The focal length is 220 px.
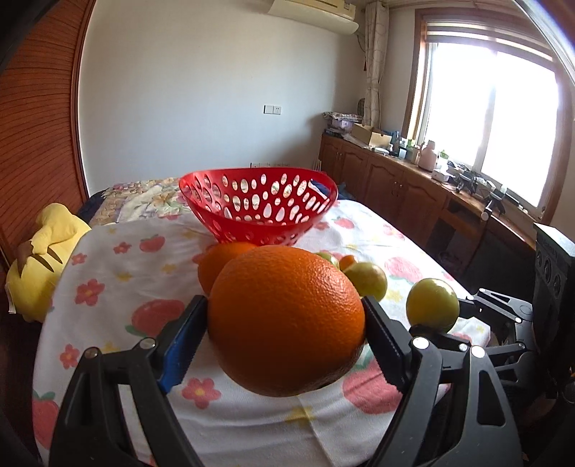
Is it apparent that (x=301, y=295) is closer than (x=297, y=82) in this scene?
Yes

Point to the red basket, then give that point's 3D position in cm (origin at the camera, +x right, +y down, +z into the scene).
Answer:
(259, 207), at (-5.2, -6.1, 43.2)

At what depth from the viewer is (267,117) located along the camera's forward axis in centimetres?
189.0

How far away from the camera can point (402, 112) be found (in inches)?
61.99

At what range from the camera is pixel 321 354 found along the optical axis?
75mm

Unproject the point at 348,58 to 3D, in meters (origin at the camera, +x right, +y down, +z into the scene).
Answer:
(0.669, -1.922, 1.715)

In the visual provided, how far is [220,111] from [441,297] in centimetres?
208.6

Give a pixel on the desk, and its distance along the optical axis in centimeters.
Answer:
(151, 248), 31.6 centimeters

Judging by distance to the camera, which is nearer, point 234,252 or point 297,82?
point 234,252

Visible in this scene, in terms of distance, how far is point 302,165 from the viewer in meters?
2.33

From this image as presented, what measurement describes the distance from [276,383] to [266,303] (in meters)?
0.04

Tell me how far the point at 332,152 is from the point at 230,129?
1.03 m

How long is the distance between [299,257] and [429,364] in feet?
0.23

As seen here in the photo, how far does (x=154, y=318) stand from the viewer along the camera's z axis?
0.695 ft

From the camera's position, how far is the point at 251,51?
1432mm

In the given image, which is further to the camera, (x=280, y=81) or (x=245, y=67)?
(x=280, y=81)

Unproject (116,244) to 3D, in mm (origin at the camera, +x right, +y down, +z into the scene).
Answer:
(-299, 11, 308)

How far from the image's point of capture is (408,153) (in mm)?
1569

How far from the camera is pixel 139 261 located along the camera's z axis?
28.6cm
